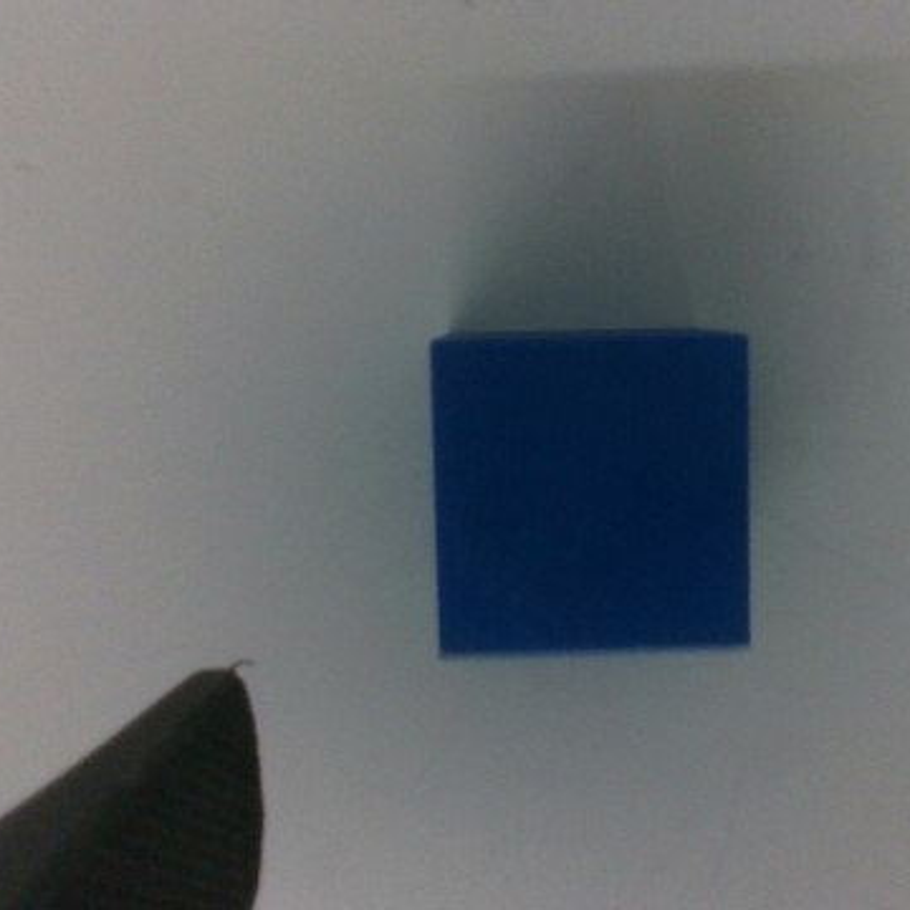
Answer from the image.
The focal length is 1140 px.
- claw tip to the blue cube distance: 2.8 in
